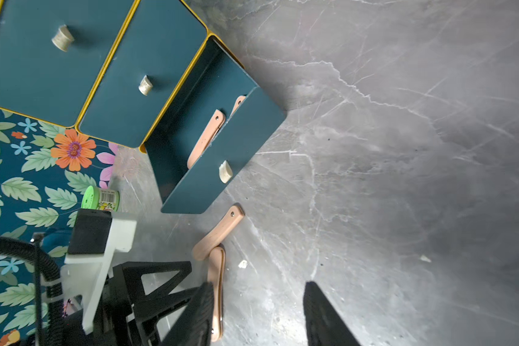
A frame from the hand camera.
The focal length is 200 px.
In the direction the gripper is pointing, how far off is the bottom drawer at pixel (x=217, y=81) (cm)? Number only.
30.8

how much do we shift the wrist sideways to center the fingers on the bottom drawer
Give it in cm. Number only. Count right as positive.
-6.0

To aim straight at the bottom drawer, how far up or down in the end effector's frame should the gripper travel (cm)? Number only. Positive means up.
+7.0

